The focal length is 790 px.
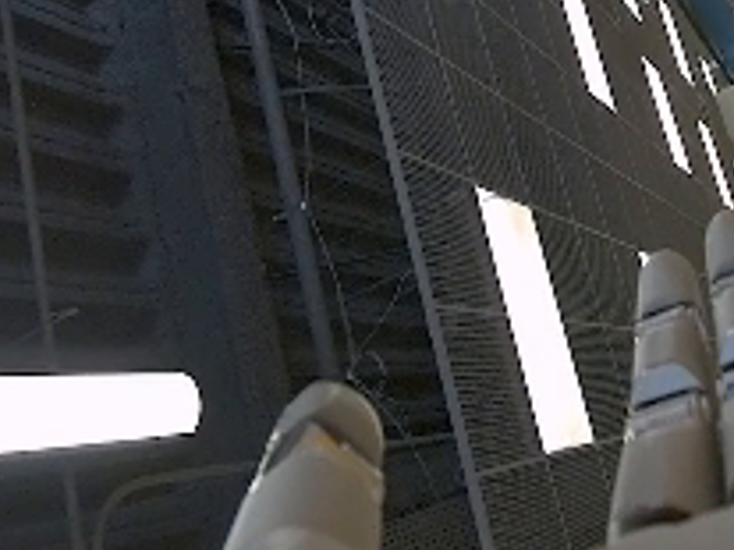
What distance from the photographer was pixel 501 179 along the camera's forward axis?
3.710 metres

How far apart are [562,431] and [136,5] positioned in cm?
245.9

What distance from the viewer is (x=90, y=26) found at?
349.3 centimetres

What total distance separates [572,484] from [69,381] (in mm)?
2333

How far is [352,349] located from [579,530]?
125.3 cm

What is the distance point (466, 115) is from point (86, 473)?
85.85 inches

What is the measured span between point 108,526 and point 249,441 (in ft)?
2.581

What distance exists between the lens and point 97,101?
3.333 m

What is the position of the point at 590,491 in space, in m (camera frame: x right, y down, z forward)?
(1.061, 0.942, 3.571)

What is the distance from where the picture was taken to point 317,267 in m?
3.396

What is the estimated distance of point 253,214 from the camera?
335.4 cm

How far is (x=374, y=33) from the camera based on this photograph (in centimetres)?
321.2

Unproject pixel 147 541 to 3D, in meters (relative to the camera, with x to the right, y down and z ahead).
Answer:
(-0.522, 0.623, 2.201)

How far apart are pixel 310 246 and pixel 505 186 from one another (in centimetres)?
96.8

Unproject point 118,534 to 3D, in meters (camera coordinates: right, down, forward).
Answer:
(-0.572, 0.585, 2.143)

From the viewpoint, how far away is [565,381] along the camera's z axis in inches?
144.67

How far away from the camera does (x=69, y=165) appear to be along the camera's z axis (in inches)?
119.89

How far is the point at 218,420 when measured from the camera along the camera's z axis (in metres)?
2.952
